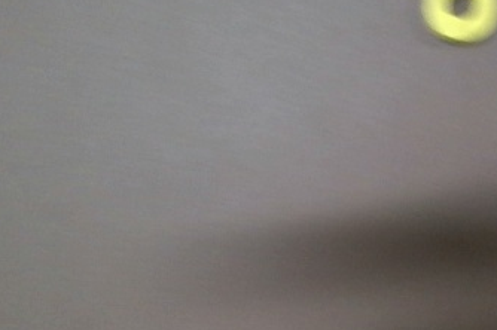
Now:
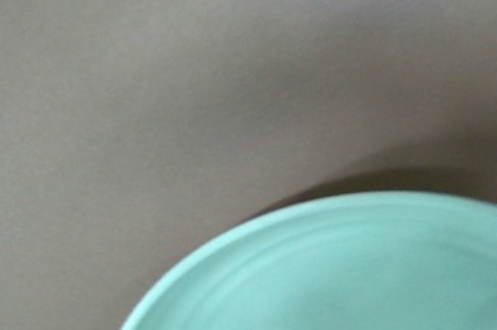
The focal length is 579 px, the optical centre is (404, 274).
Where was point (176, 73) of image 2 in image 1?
out of view
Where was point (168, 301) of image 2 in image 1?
out of view
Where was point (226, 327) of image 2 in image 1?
out of view
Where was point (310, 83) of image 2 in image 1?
out of view
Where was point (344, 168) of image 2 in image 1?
out of view
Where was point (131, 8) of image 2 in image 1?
out of view
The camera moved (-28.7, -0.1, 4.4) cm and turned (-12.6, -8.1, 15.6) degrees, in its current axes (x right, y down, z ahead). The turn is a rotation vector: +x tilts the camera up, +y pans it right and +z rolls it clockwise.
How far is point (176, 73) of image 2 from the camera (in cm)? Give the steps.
Same point in image 1: out of view, so can't triangulate
Estimated depth: about 16.4 cm
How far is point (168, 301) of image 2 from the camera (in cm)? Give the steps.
Same point in image 1: out of view, so can't triangulate
Estimated depth: about 17.1 cm
